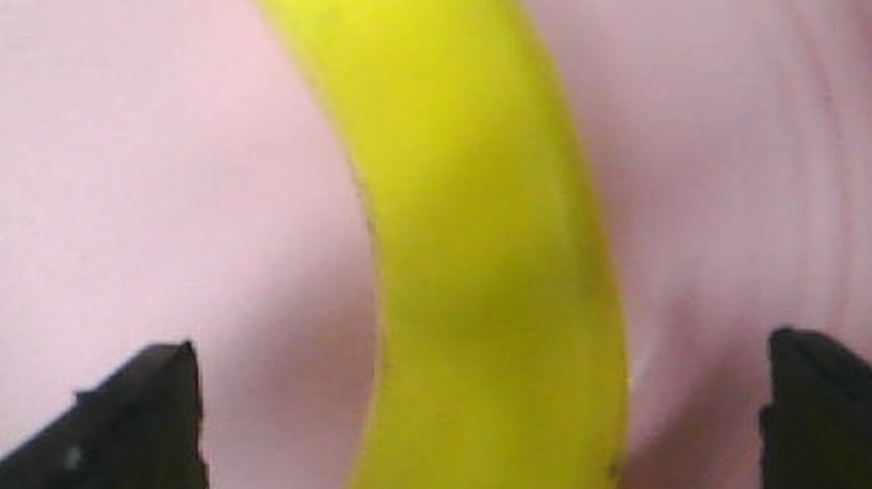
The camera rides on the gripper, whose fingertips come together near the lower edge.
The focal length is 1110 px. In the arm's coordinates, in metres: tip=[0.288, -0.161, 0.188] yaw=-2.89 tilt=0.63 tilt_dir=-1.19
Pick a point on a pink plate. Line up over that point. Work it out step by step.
Pink plate: pixel (46, 154)
Spot straight below the gripper: (484, 466)
Gap right in the image ~ -0.084 m
Gap up in the image ~ 0.051 m
Image right, in the arm's axes = (cos(yaw), sin(yaw)) = (cos(-2.89), sin(-2.89)) = (-0.969, -0.249)
Image up, in the arm's axes = (-sin(yaw), cos(yaw)) = (0.249, -0.969)
Move = gap right * image right + gap up * image up = -0.084 * (-0.969, -0.249) + 0.051 * (0.249, -0.969) = (0.094, -0.029) m
Target = tip + move = (0.288, -0.161) + (0.094, -0.029) = (0.382, -0.190) m
Distance to move = sqrt(0.094**2 + (-0.029)**2) = 0.098 m
Lined up to begin with (within 0.02 m)? 0.098 >= 0.02, so no
